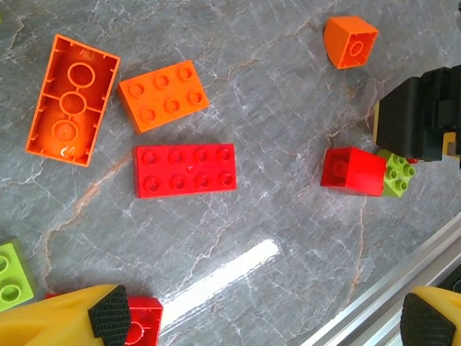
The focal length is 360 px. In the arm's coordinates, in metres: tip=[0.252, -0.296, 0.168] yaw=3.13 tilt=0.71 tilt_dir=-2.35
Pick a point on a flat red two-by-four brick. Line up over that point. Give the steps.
Flat red two-by-four brick: pixel (185, 171)
Going straight down, the gripper lands at: (145, 234)
Gap right in the picture ≈ 0.022 m
Gap up in the picture ≈ 0.040 m
Picture right, in the arm's axes = (cos(yaw), sin(yaw)) = (cos(3.13), sin(3.13)) = (-1.000, 0.012)
Picture up, in the arm's axes = (-sin(yaw), cos(yaw)) = (-0.012, -1.000)
Move = gap right × picture right + gap up × picture up = 0.022 × (-1.000, 0.012) + 0.040 × (-0.012, -1.000) = (-0.022, -0.040) m
New position = tip + move = (0.252, -0.296) + (-0.022, -0.040) = (0.230, -0.336) m
Length of the move = √((-0.022)² + (-0.040)²) = 0.046 m
Lined up before the move (within 0.02 m)? 0.046 ≥ 0.02, so no
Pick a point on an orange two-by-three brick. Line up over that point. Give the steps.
Orange two-by-three brick: pixel (163, 94)
Going straight down, the gripper lands at: (145, 234)
Gap right in the picture ≈ 0.007 m
Gap up in the picture ≈ 0.087 m
Picture right, in the arm's axes = (cos(yaw), sin(yaw)) = (cos(3.13), sin(3.13)) = (-1.000, 0.012)
Picture up, in the arm's axes = (-sin(yaw), cos(yaw)) = (-0.012, -1.000)
Move = gap right × picture right + gap up × picture up = 0.007 × (-1.000, 0.012) + 0.087 × (-0.012, -1.000) = (-0.008, -0.087) m
New position = tip + move = (0.252, -0.296) + (-0.008, -0.087) = (0.244, -0.383) m
Length of the move = √((-0.008)² + (-0.087)²) = 0.087 m
Lined up before the move (within 0.02 m)? 0.087 ≥ 0.02, so no
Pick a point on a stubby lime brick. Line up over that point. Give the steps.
Stubby lime brick: pixel (396, 174)
Going straight down, the gripper lands at: (145, 234)
Gap right in the picture ≈ 0.206 m
Gap up in the picture ≈ 0.036 m
Picture right, in the arm's axes = (cos(yaw), sin(yaw)) = (cos(3.13), sin(3.13)) = (-1.000, 0.012)
Picture up, in the arm's axes = (-sin(yaw), cos(yaw)) = (-0.012, -1.000)
Move = gap right × picture right + gap up × picture up = 0.206 × (-1.000, 0.012) + 0.036 × (-0.012, -1.000) = (-0.206, -0.034) m
New position = tip + move = (0.252, -0.296) + (-0.206, -0.034) = (0.046, -0.330) m
Length of the move = √((-0.206)² + (-0.034)²) = 0.209 m
Lined up before the move (within 0.02 m)? 0.209 ≥ 0.02, so no
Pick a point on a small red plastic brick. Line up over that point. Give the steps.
Small red plastic brick: pixel (141, 327)
Going straight down, the gripper lands at: (145, 234)
Gap right in the picture ≈ -0.007 m
Gap up in the picture ≈ -0.051 m
Picture right, in the arm's axes = (cos(yaw), sin(yaw)) = (cos(3.13), sin(3.13)) = (-1.000, 0.012)
Picture up, in the arm's axes = (-sin(yaw), cos(yaw)) = (-0.012, -1.000)
Move = gap right × picture right + gap up × picture up = -0.007 × (-1.000, 0.012) + (-0.051) × (-0.012, -1.000) = (0.008, 0.051) m
New position = tip + move = (0.252, -0.296) + (0.008, 0.051) = (0.260, -0.245) m
Length of the move = √(0.008² + 0.051²) = 0.052 m
Lined up before the move (within 0.02 m)? 0.052 ≥ 0.02, so no
